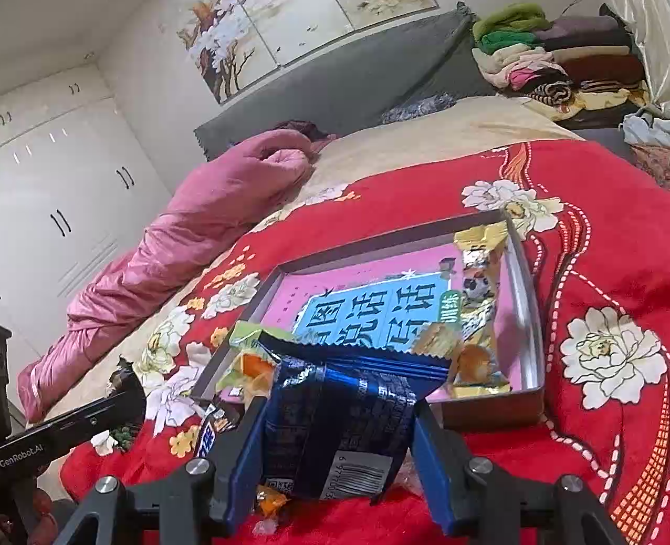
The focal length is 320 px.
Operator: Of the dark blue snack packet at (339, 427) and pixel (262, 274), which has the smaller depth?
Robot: the dark blue snack packet at (339, 427)
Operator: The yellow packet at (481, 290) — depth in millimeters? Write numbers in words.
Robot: one hundred eighty-five millimetres
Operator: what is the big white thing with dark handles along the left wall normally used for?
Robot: it's a wardrobe, used for storing clothes and other household stuff.
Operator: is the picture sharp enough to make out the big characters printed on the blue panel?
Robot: mostly yes, the big characters are fairly clear, though a few are partly covered.
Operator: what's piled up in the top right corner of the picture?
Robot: a stack of folded clothes or blankets
